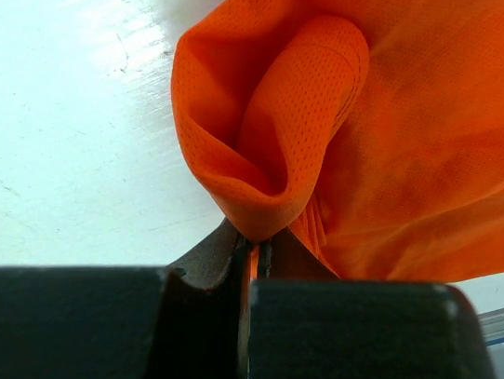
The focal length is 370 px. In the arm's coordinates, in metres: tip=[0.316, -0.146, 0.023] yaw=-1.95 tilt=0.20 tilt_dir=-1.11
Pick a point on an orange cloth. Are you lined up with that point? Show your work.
Orange cloth: at (373, 99)
Where the gripper would land: (258, 185)
Error right in the picture ≈ 0.042 m
Error up in the picture ≈ 0.043 m
Picture right, in the arm's axes = (cos(yaw), sin(yaw)) = (cos(-1.95), sin(-1.95)) = (-0.370, -0.929)
Picture up, in the arm's axes = (-sin(yaw), cos(yaw)) = (0.929, -0.370)
Move = error right × picture right + error up × picture up = 0.042 × (-0.370, -0.929) + 0.043 × (0.929, -0.370) = (0.024, -0.055) m
Target = tip + move = (0.316, -0.146) + (0.024, -0.055) = (0.340, -0.201) m
Length of the move = √(0.024² + (-0.055)²) = 0.060 m
Lined up (within 0.02 m)? 0.060 ≥ 0.02, so no
